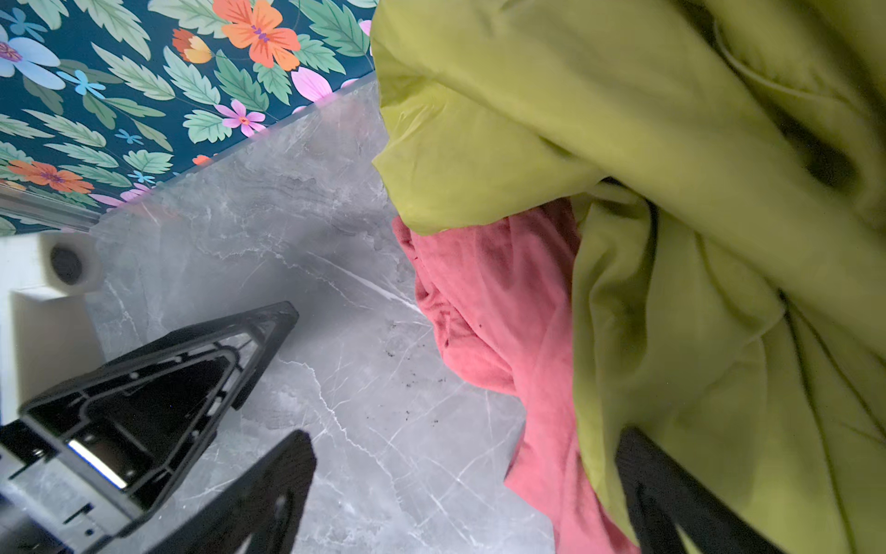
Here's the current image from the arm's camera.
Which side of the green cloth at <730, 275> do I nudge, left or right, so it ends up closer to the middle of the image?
Right

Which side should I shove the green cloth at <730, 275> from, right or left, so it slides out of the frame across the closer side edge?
Left

